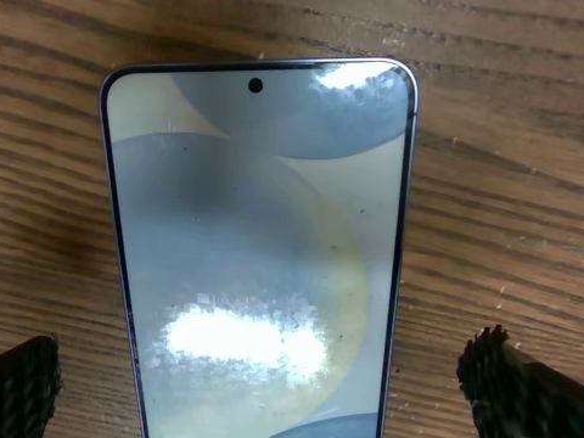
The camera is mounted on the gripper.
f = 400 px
The separation between the fingertips and the phone located at column 258, row 146 measures 5.4 cm.
